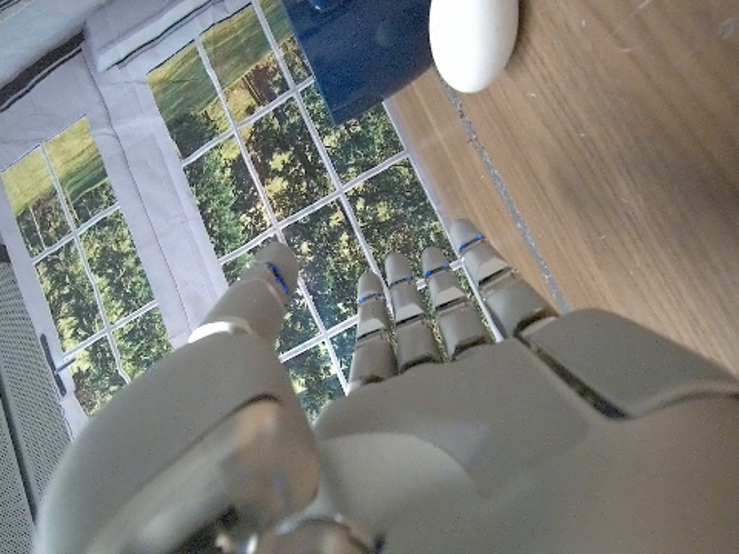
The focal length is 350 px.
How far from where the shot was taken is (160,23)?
707mm

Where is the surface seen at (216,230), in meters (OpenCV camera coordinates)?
(-0.282, -0.079, 0.654)

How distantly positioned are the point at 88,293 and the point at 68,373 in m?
0.15

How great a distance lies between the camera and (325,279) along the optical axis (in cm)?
60.3

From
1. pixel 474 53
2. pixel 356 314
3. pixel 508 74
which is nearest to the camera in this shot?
pixel 474 53

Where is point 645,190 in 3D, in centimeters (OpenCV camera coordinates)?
(11.9, -3.4, 14.4)

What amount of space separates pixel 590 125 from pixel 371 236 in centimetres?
44.1

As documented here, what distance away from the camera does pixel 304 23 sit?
22.8cm

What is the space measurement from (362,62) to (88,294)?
73.8 cm

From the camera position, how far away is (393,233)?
583 mm

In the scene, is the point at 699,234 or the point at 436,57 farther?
the point at 436,57

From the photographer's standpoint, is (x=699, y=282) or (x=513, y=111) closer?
(x=699, y=282)

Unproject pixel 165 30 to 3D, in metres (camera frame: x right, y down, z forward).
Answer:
(-0.398, -0.445, 0.704)

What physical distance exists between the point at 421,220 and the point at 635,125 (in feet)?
1.44

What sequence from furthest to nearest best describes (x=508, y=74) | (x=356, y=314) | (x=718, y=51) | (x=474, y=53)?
(x=356, y=314)
(x=508, y=74)
(x=474, y=53)
(x=718, y=51)

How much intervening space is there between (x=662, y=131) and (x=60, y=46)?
1043mm

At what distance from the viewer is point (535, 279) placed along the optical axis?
308 millimetres

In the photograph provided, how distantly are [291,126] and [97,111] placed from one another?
416mm

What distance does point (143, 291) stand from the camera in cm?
67.8

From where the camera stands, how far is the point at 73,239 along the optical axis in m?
0.72

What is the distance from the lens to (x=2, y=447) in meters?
1.05

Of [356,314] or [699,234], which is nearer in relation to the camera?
[699,234]

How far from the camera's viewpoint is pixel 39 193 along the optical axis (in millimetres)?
737
